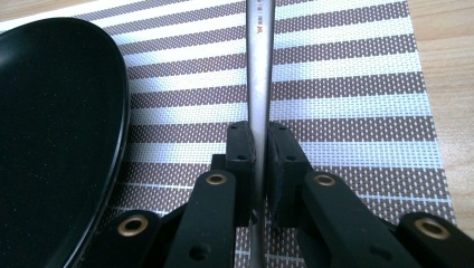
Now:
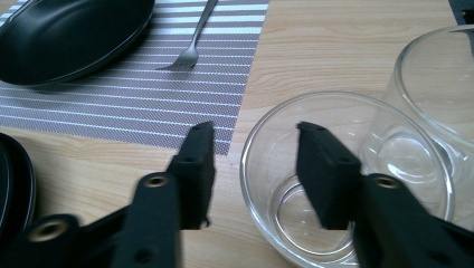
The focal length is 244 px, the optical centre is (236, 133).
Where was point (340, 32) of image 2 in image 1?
out of view
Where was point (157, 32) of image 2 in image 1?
[150, 158]
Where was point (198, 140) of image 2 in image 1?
on the gripper
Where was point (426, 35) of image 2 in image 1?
out of view
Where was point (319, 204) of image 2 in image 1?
on the gripper
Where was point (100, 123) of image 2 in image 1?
out of view
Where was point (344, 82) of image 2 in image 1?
out of view
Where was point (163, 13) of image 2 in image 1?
[156, 96]
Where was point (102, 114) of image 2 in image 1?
out of view
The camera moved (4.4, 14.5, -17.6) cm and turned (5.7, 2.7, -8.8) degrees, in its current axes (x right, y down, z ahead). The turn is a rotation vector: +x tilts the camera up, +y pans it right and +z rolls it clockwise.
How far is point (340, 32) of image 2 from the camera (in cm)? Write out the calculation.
Match in image 1: out of view, so can't triangulate
Depth by eye ≈ 24.8 cm
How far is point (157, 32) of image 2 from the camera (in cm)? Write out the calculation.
Match in image 1: (150, 158)
Lens distortion: small
Without the rotation = (150, 158) rotated by (-5.7, -2.7, 8.8) degrees = (131, 169)
Parallax in y = 169 − 32 = 137 px
Pixels from centre = 169 − 133 = 36 px
Depth = (focal length × move down − pixels from centre × move ahead) / parallax = (244 × 14.5 − 36 × (-17.6)) / 137 = (3538 − (-633.6)) / 137 = 4171.6 / 137 = 30.4 cm
